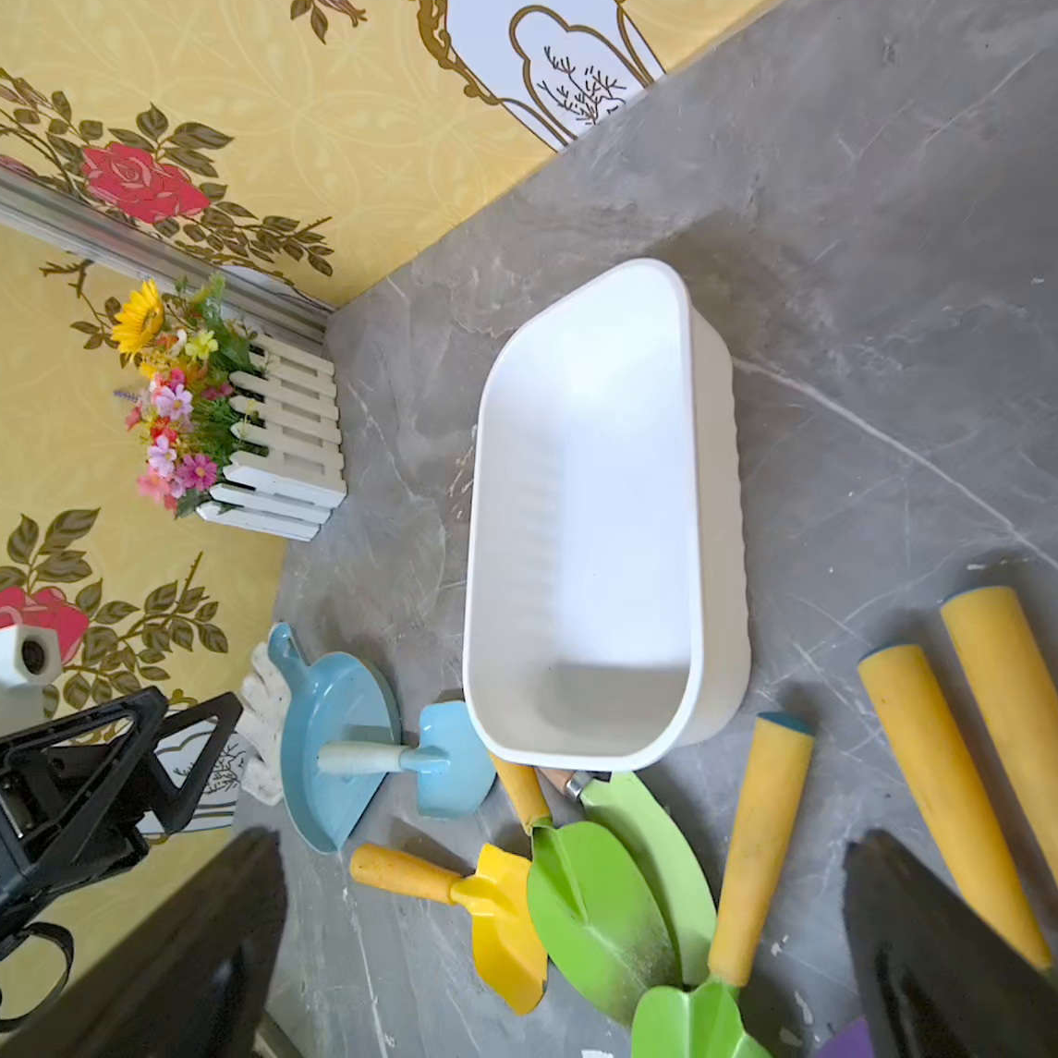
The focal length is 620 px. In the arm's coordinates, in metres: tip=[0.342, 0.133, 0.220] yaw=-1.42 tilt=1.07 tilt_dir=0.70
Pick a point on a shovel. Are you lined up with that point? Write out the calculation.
Shovel: pixel (685, 1025)
Spot straight below the gripper: (930, 813)
Gap right in the image ≈ -0.108 m
Gap up in the image ≈ -0.080 m
Image right, in the arm's axes = (cos(yaw), sin(yaw)) = (cos(-1.42), sin(-1.42)) = (0.150, -0.989)
Image up, in the arm's axes = (-sin(yaw), cos(yaw)) = (0.989, 0.150)
Move = gap right × image right + gap up × image up = -0.108 × (0.150, -0.989) + (-0.080) × (0.989, 0.150) = (-0.095, 0.095) m
Target = tip + move = (0.342, 0.133) + (-0.095, 0.095) = (0.247, 0.228) m
Length of the move = √((-0.095)² + 0.095²) = 0.134 m
Lined up (within 0.02 m)? 0.134 ≥ 0.02, so no
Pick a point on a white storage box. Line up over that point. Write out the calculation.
White storage box: pixel (604, 662)
Spot straight below the gripper: (930, 813)
Gap right in the image ≈ -0.163 m
Gap up in the image ≈ 0.068 m
Image right, in the arm's axes = (cos(yaw), sin(yaw)) = (cos(-1.42), sin(-1.42)) = (0.150, -0.989)
Image up, in the arm's axes = (-sin(yaw), cos(yaw)) = (0.989, 0.150)
Move = gap right × image right + gap up × image up = -0.163 × (0.150, -0.989) + 0.068 × (0.989, 0.150) = (0.043, 0.171) m
Target = tip + move = (0.342, 0.133) + (0.043, 0.171) = (0.385, 0.304) m
Length of the move = √(0.043² + 0.171²) = 0.176 m
Lined up before moving (within 0.02 m)? 0.176 ≥ 0.02, so no
